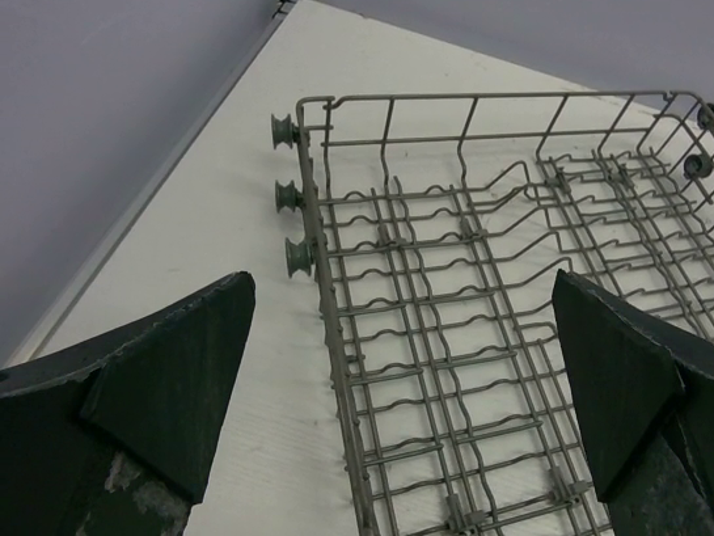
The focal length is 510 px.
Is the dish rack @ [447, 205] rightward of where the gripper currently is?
yes

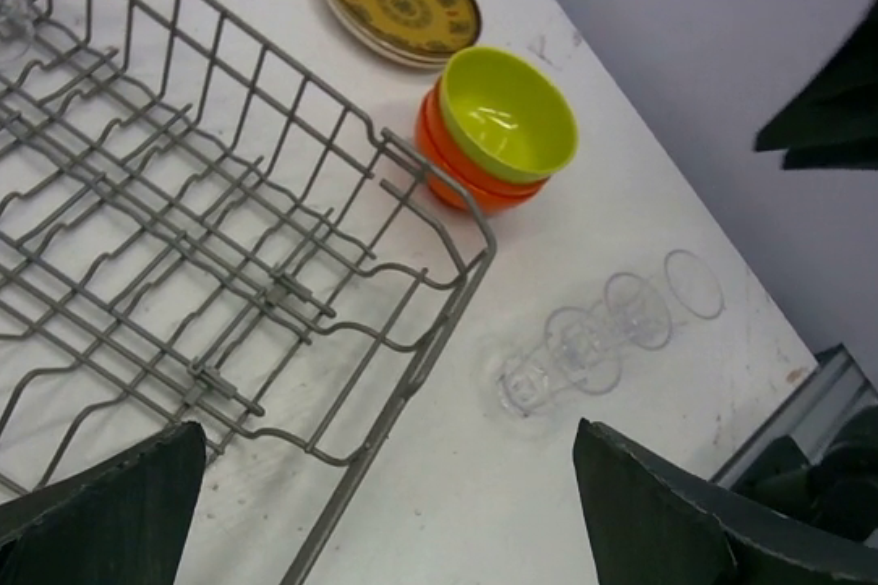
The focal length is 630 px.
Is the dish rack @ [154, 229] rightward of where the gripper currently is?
no

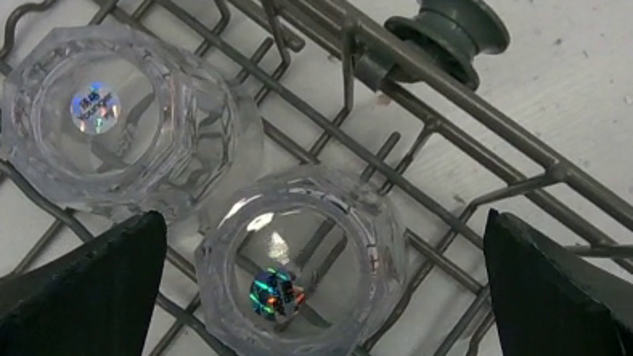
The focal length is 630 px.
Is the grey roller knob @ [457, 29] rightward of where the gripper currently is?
yes

